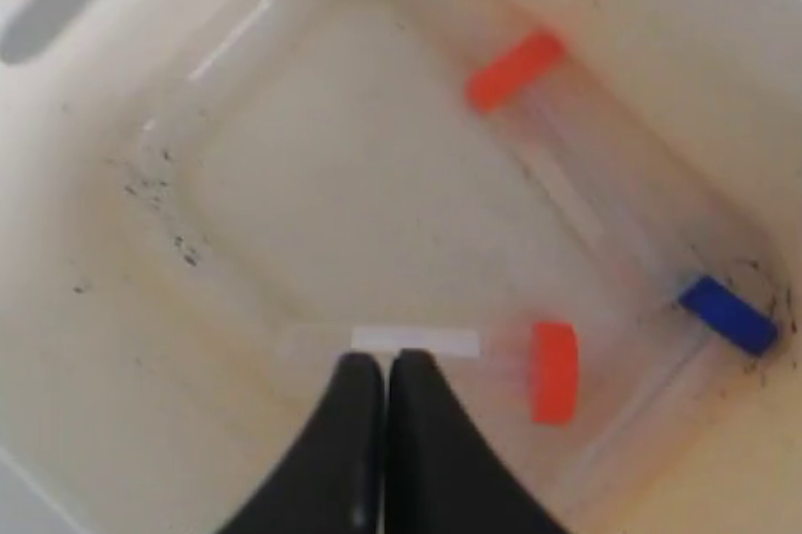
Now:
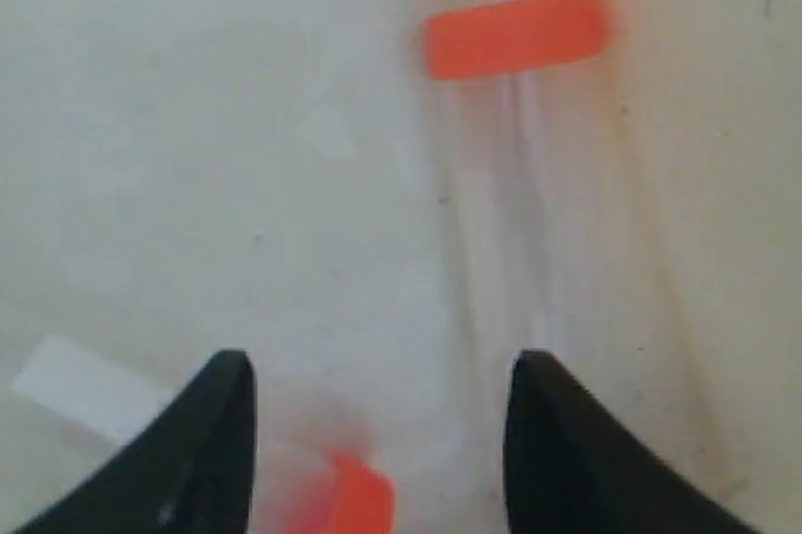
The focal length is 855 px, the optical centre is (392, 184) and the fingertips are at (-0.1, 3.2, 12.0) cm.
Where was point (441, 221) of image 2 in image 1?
[531, 186]
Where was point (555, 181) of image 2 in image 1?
[583, 135]
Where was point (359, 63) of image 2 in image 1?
[441, 124]
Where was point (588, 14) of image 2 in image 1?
[544, 41]
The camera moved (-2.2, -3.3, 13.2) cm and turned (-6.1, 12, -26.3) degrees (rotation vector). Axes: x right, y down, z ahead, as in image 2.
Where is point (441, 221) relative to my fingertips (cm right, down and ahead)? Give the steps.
Match in image 1: (531, 186)
Lens distortion: small
With the camera's turn undone = (531, 186) rotated by (6.1, -12, 26.3) degrees = (362, 119)
Disparity in y = 119 - 221 = -102 px
Pixels from centre = 119 - 184 = -65 px
Depth = (focal length * move down - pixels from centre * move ahead) / disparity = (855 * (-3.3) - (-65) * 13.2) / (-102) = (-2821.5 - (-858)) / (-102) = -1963.5 / (-102) = 19.2 cm
Right of the camera = (x - centre x) * depth / focal length = (441 - 392) * 19.2 / 855 = 1.1 cm
Down from the camera = (y - centre y) * depth / focal length = (221 - 184) * 19.2 / 855 = 0.8 cm
From the fingertips = (right, down, depth) - fingertips = (1.1, 0.8, 19.2) - (-0.1, 3.2, 12.0) = (1.2, -2.4, 7.2) cm
Between the fingers? no
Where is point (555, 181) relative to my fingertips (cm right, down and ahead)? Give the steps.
Match in image 1: (583, 135)
Lens distortion: small
With the camera's turn undone = (583, 135) rotated by (6.1, -12, 26.3) degrees = (430, 97)
Disparity in x = 430 - 555 = -125 px
Pixels from centre = 430 - 392 = 38 px
Depth = (focal length * move right - pixels from centre * move ahead) / disparity = (855 * (-2.2) - 38 * 13.2) / (-125) = (-1881 - 501.6) / (-125) = -2382.6 / (-125) = 19.1 cm
Right of the camera = (x - centre x) * depth / focal length = (555 - 392) * 19.1 / 855 = 3.6 cm
Down from the camera = (y - centre y) * depth / focal length = (181 - 184) * 19.1 / 855 = -0.1 cm
From the fingertips = (right, down, depth) - fingertips = (3.6, -0.1, 19.1) - (-0.1, 3.2, 12.0) = (3.7, -3.3, 7.1) cm
Between the fingers? no
